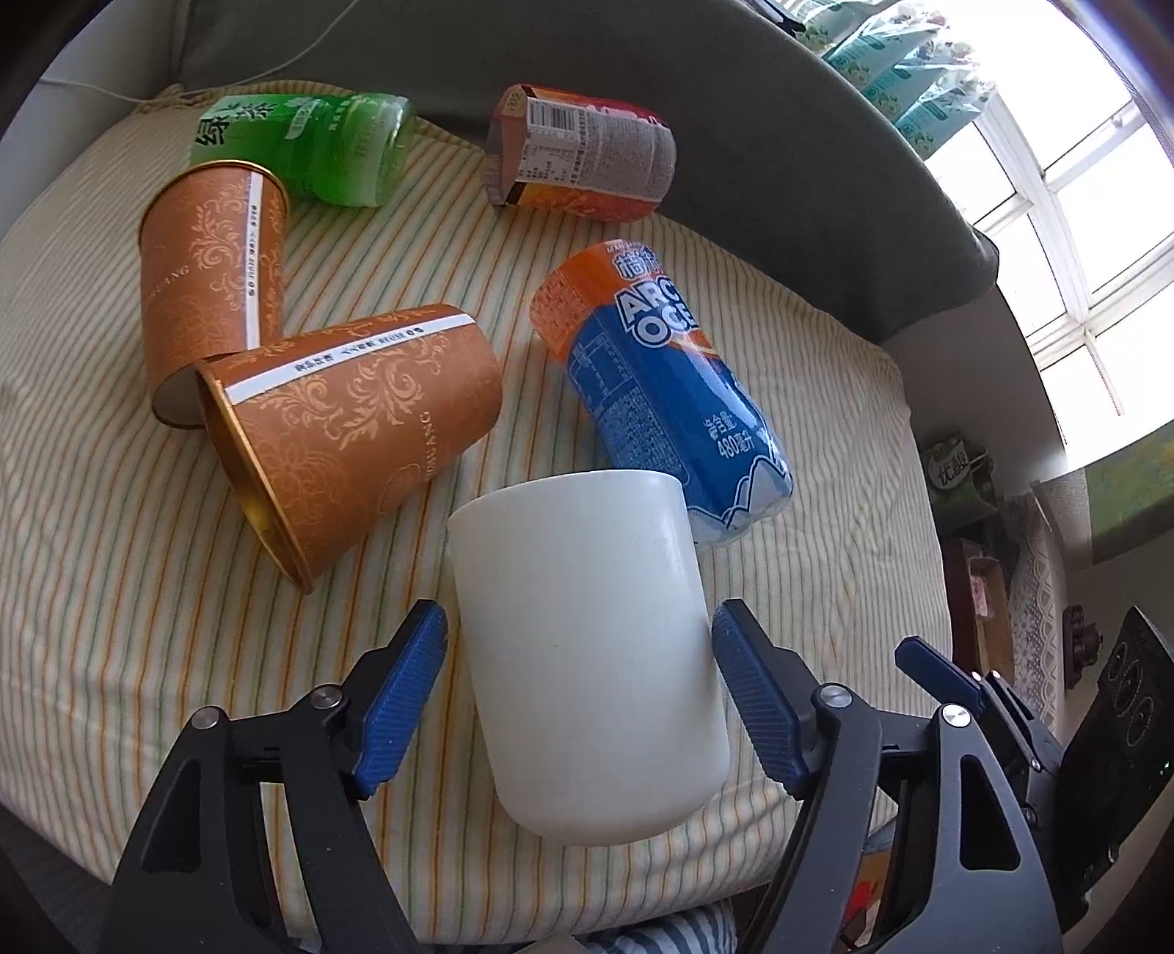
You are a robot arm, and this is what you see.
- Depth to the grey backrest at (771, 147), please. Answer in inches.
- Depth: 10 in.
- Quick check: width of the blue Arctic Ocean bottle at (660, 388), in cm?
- Best guess: 5 cm.
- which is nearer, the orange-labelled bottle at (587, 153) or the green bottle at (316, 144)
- It looks like the green bottle is nearer.
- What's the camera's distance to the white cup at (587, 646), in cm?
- Roughly 10 cm from the viewpoint.
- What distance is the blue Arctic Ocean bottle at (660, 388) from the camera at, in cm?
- 15 cm from the camera.
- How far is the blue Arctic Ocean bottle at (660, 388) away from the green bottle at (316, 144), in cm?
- approx 20 cm
